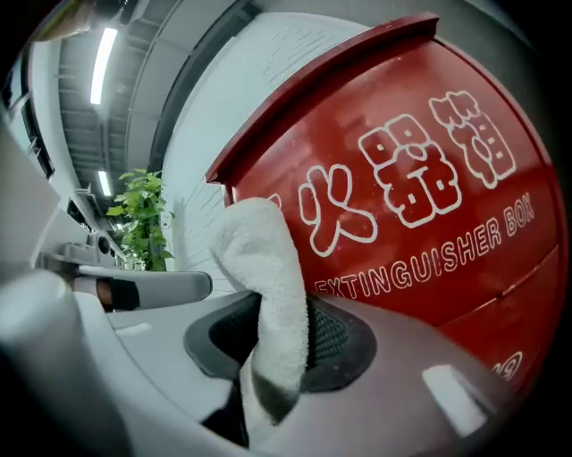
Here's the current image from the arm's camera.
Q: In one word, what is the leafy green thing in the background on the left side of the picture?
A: Plant
Q: i need the depth for point column 391, row 262
No need to be exact.
A: ~0.07 metres.
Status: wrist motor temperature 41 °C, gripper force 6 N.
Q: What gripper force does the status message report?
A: The reported gripper force is 6 N.
Q: Point column 236, row 124 vs point column 366, row 298: is the first one farther from the camera? Write 1 for yes and 0 for no.
A: 1
Q: If I'm looking through this camera, how far away is the cloth located at column 267, row 286? No need to be exact.
A: ~0.08 metres.
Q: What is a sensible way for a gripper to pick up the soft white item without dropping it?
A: Pinch its fabric firmly
Q: From the camera, how far is point column 271, row 291? No need to be exact.
A: ~0.08 metres.
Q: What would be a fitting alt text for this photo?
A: A wide-angle view shows a white cloth in front of a red fire extinguisher box, with a leafy plant in the background.
